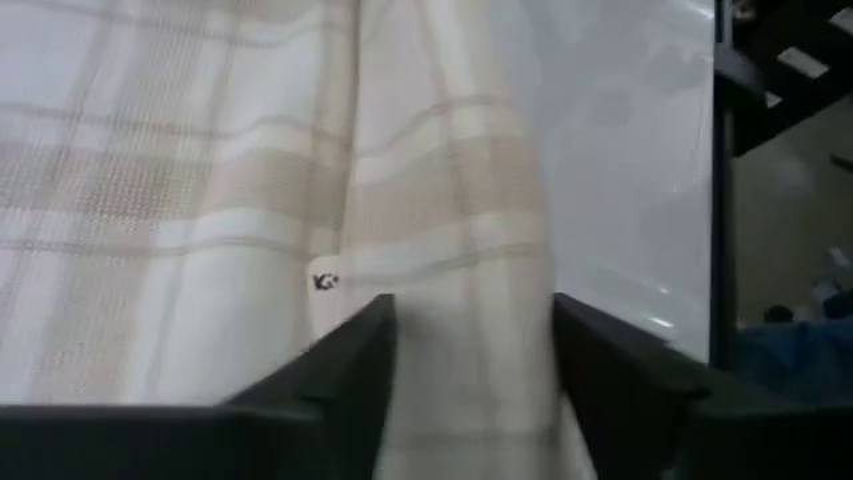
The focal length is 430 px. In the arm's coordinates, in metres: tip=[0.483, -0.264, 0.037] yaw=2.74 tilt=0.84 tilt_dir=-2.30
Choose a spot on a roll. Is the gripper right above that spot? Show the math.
Roll: at (460, 267)
Going straight down, the gripper lands at: (470, 320)
Error right in the picture ≈ -0.005 m
Error up in the picture ≈ 0.011 m
Picture right, in the arm's axes = (cos(yaw), sin(yaw)) = (cos(2.74), sin(2.74)) = (-0.920, 0.391)
Picture up, in the arm's axes = (-sin(yaw), cos(yaw)) = (-0.391, -0.920)
Move = error right × picture right + error up × picture up = -0.005 × (-0.920, 0.391) + 0.011 × (-0.391, -0.920) = (0.000, -0.012) m
New position = tip + move = (0.483, -0.264) + (0.000, -0.012) = (0.483, -0.276) m
Length of the move = √(0.000² + (-0.012)²) = 0.012 m
Lined up (within 0.02 m)? 0.012 < 0.02, so yes
